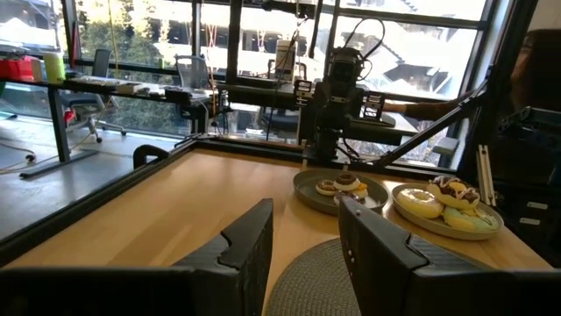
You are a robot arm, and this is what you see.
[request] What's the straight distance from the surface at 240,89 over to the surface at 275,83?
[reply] Approx. 0.19 m.
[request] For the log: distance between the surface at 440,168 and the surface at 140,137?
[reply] Approx. 3.86 m.
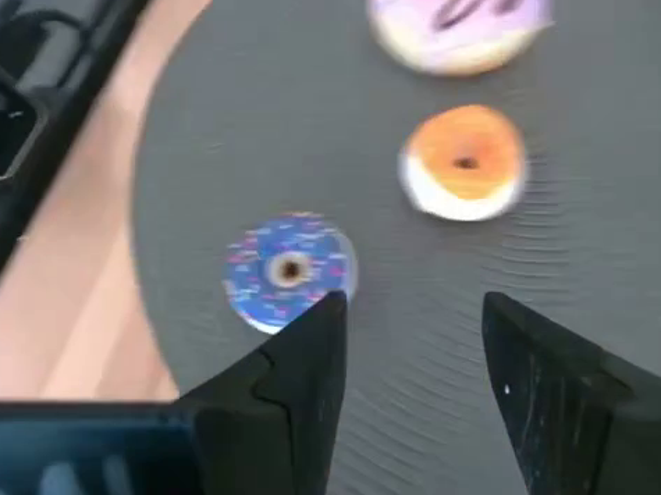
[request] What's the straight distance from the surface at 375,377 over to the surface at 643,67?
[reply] Approx. 0.20 m.
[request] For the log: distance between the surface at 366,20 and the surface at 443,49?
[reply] Approx. 0.07 m.
